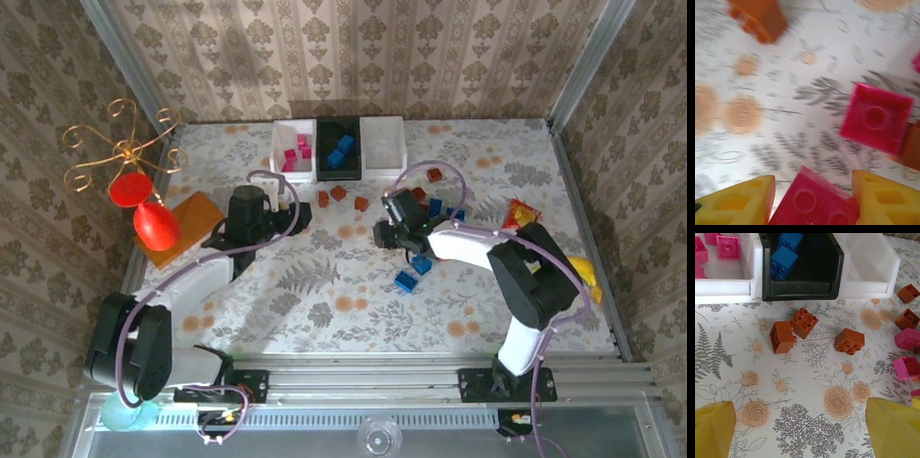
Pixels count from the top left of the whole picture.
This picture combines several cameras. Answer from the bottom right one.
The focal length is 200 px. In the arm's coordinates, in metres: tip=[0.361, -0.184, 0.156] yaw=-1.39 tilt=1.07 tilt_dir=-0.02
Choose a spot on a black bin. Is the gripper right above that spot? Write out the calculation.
Black bin: at (800, 292)
Where the gripper would land: (756, 439)
Gap right in the picture ≈ 0.037 m
Gap up in the picture ≈ 0.184 m
Picture right, in the arm's axes = (cos(yaw), sin(yaw)) = (cos(-1.39), sin(-1.39)) = (0.180, -0.984)
Picture up, in the arm's axes = (-sin(yaw), cos(yaw)) = (0.984, 0.180)
Move = gap right * picture right + gap up * picture up = 0.037 * (0.180, -0.984) + 0.184 * (0.984, 0.180) = (0.188, -0.003) m
New position = tip + move = (0.361, -0.184) + (0.188, -0.003) = (0.549, -0.187) m
Length of the move = sqrt(0.188^2 + (-0.003)^2) = 0.188 m
Lined up (within 0.02 m)? 0.188 >= 0.02, so no
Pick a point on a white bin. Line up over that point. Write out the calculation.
White bin: at (704, 287)
Where the gripper would land: (756, 439)
Gap right in the picture ≈ -0.082 m
Gap up in the picture ≈ 0.150 m
Picture right, in the arm's axes = (cos(yaw), sin(yaw)) = (cos(-1.39), sin(-1.39)) = (0.180, -0.984)
Picture up, in the arm's axes = (-sin(yaw), cos(yaw)) = (0.984, 0.180)
Move = gap right * picture right + gap up * picture up = -0.082 * (0.180, -0.984) + 0.150 * (0.984, 0.180) = (0.133, 0.108) m
New position = tip + move = (0.361, -0.184) + (0.133, 0.108) = (0.494, -0.076) m
Length of the move = sqrt(0.133^2 + 0.108^2) = 0.171 m
Lined up before the move (within 0.02 m)? 0.171 >= 0.02, so no
